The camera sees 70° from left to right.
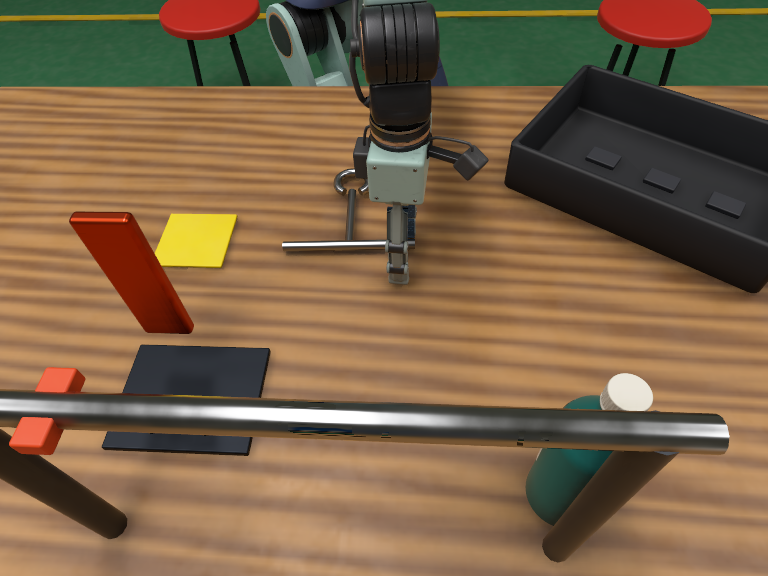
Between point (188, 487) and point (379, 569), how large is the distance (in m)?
0.211

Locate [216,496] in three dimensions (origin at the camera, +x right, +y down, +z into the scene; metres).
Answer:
(-0.170, 0.212, 0.552)

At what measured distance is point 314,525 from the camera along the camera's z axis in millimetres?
532

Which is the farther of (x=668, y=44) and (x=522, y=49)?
(x=522, y=49)

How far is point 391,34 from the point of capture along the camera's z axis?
1.541ft

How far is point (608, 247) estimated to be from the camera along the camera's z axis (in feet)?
2.419

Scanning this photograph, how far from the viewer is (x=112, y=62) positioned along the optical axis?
8.465 feet

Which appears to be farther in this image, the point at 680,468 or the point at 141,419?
the point at 680,468

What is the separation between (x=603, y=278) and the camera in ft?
2.313

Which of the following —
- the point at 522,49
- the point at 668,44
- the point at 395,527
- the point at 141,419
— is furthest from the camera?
the point at 522,49

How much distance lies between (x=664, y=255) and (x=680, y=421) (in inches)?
19.43

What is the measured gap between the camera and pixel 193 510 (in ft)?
1.788

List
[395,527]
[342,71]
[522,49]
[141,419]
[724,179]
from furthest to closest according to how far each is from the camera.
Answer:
1. [522,49]
2. [342,71]
3. [724,179]
4. [395,527]
5. [141,419]

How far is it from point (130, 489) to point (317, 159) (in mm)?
541

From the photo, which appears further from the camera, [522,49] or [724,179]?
[522,49]

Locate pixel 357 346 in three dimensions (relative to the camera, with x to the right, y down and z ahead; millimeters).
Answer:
(-32, 70, 655)

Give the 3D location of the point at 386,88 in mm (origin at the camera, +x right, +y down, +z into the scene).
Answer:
(2, -189, 516)

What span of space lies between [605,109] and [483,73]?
165.3 centimetres

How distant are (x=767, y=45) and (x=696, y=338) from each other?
2.555 m

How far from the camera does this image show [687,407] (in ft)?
1.945

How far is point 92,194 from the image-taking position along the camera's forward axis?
841mm

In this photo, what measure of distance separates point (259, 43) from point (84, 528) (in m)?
2.557

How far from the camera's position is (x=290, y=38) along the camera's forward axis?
1.083 metres
